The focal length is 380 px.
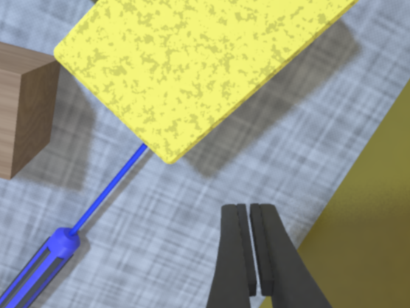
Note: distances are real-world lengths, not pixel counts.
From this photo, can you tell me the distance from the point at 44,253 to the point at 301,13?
0.163 m

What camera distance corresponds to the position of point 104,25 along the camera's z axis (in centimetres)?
12.8

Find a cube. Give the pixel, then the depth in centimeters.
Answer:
(7, 105), 13.6 centimeters

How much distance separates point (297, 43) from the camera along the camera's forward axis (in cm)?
13.1

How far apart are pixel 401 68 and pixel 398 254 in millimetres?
86

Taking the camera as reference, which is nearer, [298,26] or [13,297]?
[298,26]

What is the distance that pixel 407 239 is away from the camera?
0.460 ft

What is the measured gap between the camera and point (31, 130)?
0.156m

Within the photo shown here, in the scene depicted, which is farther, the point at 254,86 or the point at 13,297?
the point at 13,297

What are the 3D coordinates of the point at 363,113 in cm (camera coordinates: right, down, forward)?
(7.6, -2.0, 18.3)

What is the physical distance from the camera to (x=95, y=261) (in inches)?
8.38

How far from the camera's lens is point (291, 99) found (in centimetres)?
18.0

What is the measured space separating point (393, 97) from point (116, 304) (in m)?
0.187

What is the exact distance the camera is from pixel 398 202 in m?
0.152

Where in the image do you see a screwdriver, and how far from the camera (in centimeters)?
(49, 260), 19.4 centimeters

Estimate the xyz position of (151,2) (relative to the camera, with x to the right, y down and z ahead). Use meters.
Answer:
(-0.018, -0.050, 0.125)

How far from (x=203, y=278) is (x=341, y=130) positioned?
0.111 metres

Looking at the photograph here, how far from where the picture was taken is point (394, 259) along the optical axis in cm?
14.2

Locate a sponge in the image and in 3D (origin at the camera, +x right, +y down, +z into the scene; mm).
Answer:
(197, 43), at (-3, -38, 131)
